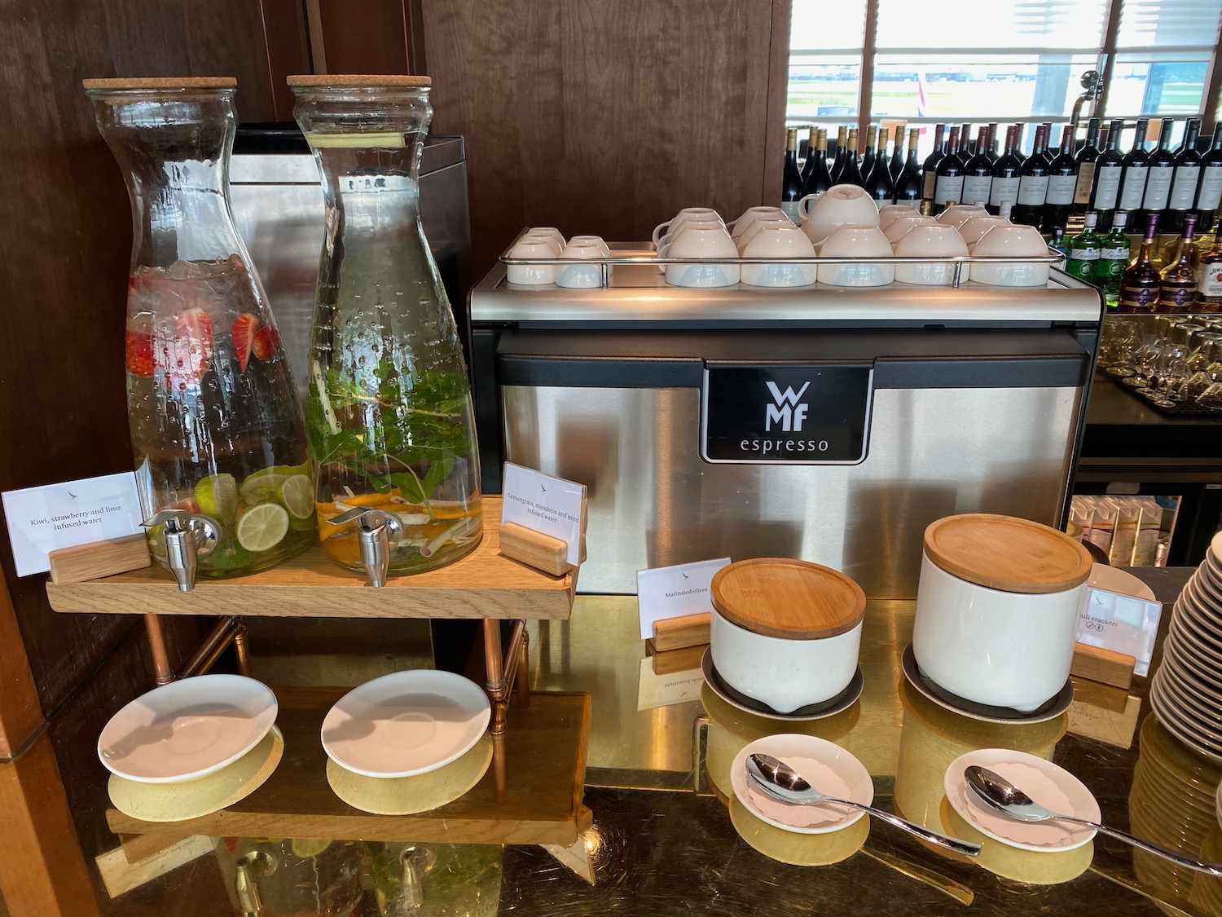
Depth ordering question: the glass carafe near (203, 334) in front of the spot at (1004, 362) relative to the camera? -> Yes.
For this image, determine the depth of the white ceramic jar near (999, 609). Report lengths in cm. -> 102.5 centimetres.
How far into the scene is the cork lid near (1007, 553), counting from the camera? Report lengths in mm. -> 1079 millimetres.
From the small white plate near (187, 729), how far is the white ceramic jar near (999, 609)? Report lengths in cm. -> 70.6 centimetres.
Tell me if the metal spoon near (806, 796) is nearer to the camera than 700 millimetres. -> No.
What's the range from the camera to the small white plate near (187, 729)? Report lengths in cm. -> 108.1 centimetres.
